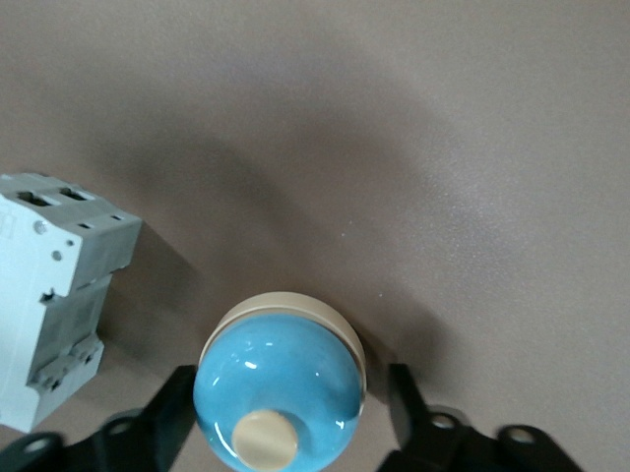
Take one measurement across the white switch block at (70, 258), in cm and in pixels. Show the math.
Physical span ~ 7.8 cm
Opposite edges: (70, 185), (70, 394)
Span in the image = 394 - 185 = 209 px
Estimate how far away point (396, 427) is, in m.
0.136
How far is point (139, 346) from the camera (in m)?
0.154
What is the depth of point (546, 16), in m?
0.121
